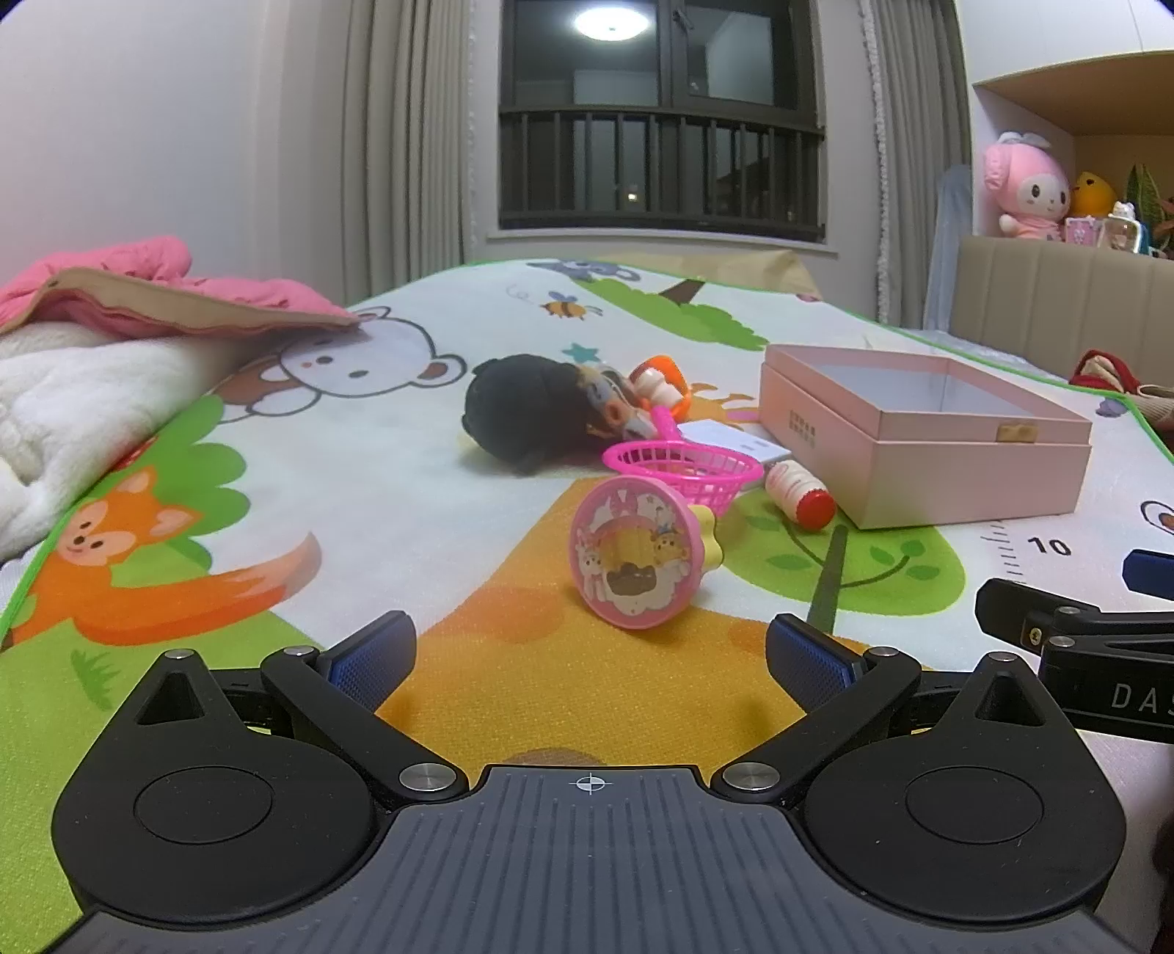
Suppose a fan blew on the pink box at (910,439) from the side that faces the centre of the picture. Which way would it get pushed, left or right? right
Which way should the wrist camera pan, left or right, to push the pink box at (910,439) out of the image soonest? left
